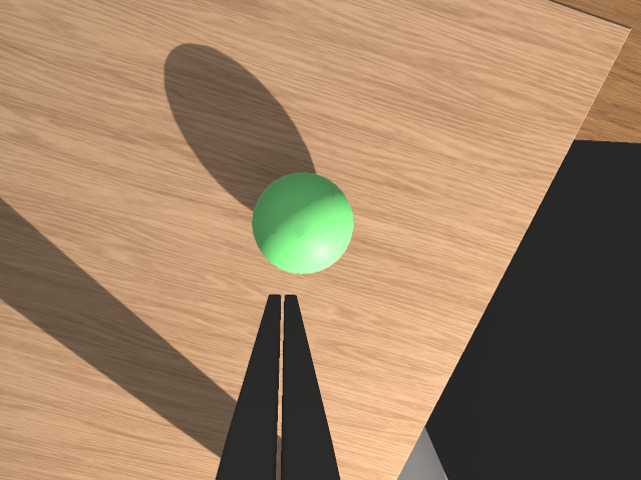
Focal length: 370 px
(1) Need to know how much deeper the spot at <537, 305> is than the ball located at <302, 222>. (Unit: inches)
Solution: 21 in
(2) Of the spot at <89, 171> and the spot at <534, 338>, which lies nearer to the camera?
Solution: the spot at <89, 171>
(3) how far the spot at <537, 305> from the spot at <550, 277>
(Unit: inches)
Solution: 2 in
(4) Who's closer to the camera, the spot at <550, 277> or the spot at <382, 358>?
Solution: the spot at <382, 358>
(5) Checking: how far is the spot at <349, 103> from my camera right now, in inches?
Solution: 10 in
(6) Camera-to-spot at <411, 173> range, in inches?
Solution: 11 in
